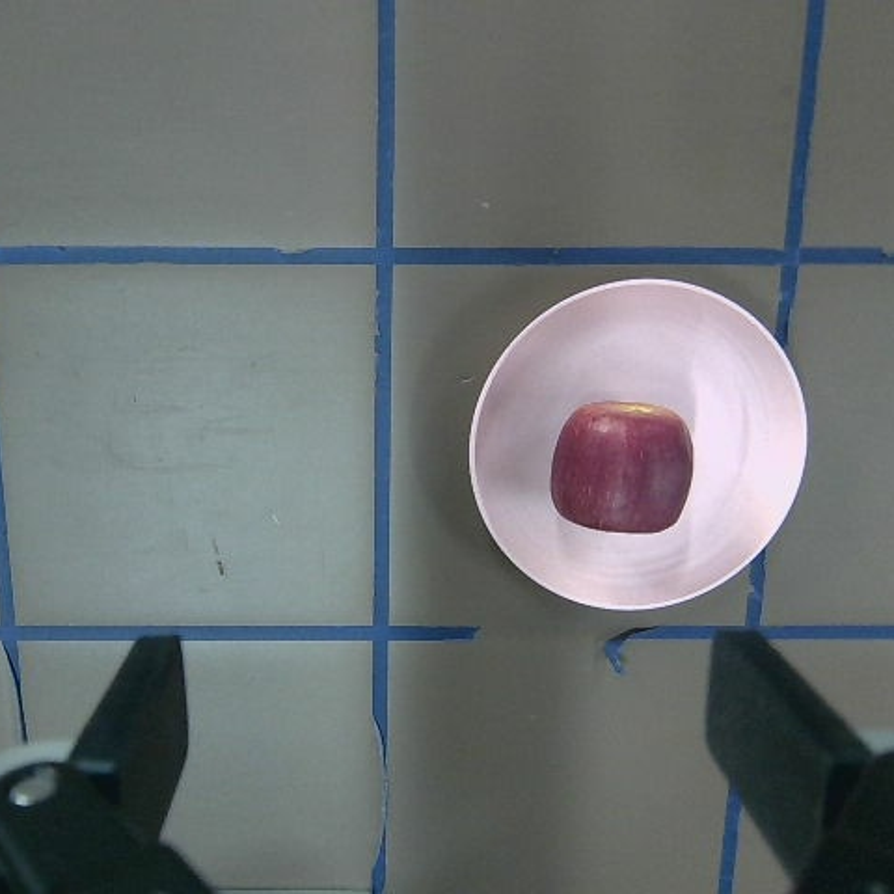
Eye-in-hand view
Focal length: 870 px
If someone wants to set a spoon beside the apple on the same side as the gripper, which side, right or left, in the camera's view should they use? Left.
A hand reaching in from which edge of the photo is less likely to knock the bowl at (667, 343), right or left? Left.
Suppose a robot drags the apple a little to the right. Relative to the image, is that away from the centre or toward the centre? Away from the centre.
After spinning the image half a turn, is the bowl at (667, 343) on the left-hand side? Yes.
